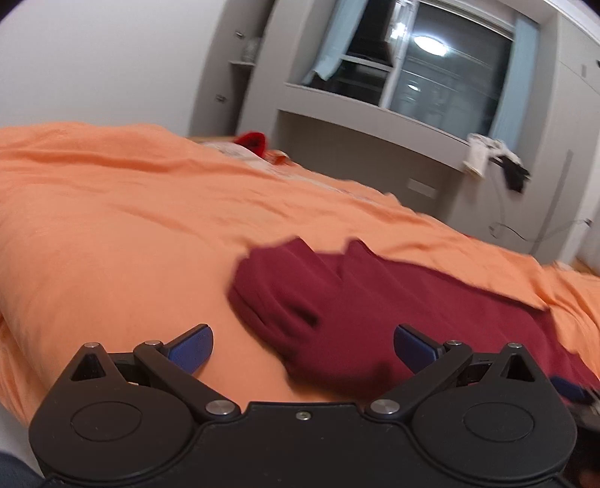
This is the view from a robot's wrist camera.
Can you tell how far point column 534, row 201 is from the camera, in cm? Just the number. 143.8
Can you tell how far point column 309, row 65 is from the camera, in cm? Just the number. 186.3
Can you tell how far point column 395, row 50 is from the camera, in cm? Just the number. 174.3
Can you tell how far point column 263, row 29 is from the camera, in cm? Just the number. 180.7
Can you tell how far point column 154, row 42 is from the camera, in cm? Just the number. 109.0
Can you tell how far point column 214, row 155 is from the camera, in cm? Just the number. 63.5
